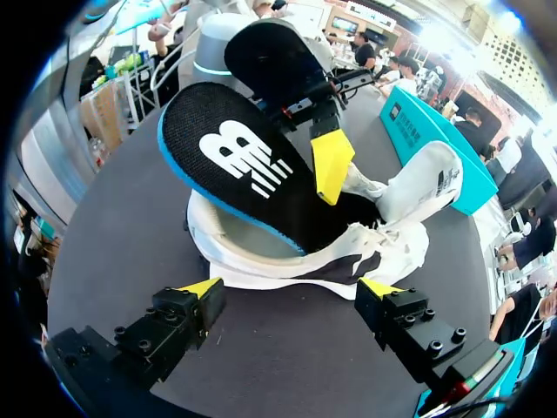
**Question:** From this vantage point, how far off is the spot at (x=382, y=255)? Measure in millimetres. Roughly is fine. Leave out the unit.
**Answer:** 161

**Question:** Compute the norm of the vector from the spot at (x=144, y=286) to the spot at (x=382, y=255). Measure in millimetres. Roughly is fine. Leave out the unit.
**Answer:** 262

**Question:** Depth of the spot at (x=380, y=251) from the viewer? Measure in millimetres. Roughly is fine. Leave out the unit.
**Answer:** 156

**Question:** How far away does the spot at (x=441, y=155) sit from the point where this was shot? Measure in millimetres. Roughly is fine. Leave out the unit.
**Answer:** 97

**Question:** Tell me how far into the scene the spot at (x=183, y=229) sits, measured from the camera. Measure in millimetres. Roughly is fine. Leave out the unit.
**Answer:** 197

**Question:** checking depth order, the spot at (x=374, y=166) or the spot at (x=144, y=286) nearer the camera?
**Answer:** spot at (x=144, y=286)

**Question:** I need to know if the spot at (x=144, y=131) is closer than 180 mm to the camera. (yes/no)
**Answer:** No

